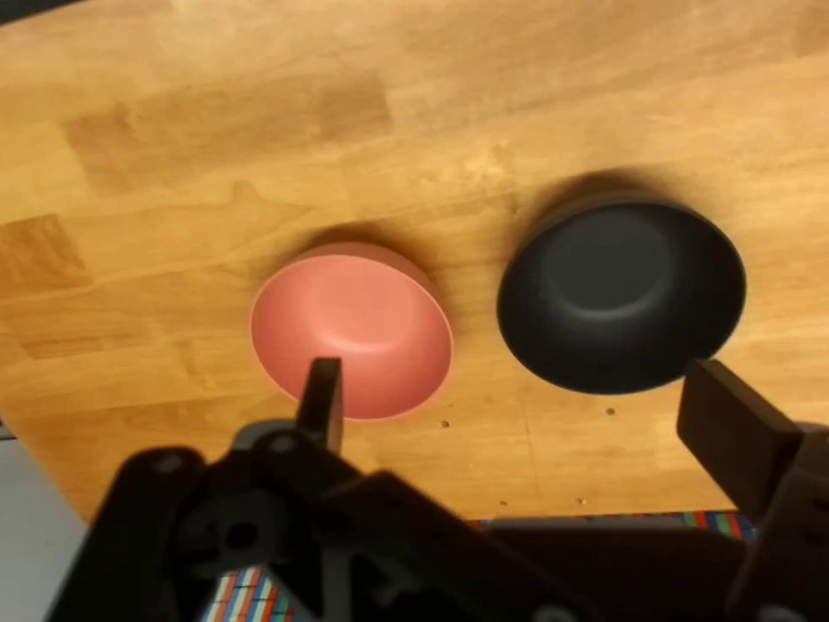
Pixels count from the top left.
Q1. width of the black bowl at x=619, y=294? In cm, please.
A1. 17.4 centimetres

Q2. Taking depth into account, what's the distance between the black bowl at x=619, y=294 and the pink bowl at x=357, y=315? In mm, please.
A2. 227 millimetres

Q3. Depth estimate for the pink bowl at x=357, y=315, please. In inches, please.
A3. 22.7 inches

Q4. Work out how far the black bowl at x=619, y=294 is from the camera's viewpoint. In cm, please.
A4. 52.3 centimetres

